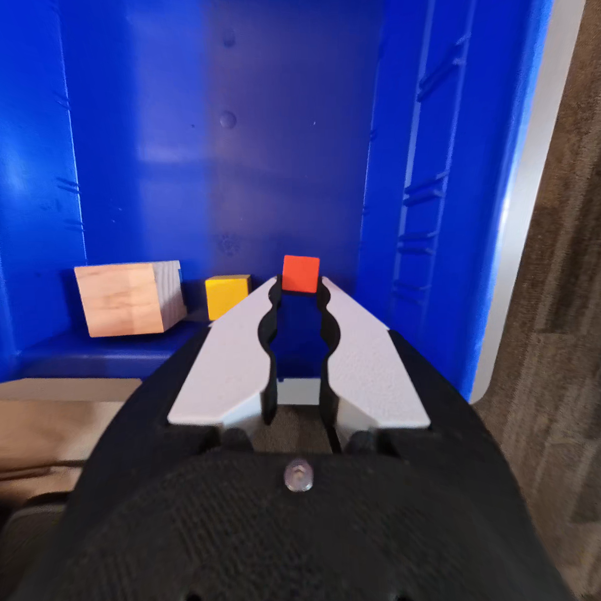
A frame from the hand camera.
> Between point (215, 89) and point (536, 482), which is at greater depth?
Point (536, 482) is further away.
> Between point (32, 446) and point (199, 11), which is at greater depth?
Point (32, 446) is further away.
> Between point (593, 133) and point (345, 416), which is at greater depth?
Point (593, 133) is further away.
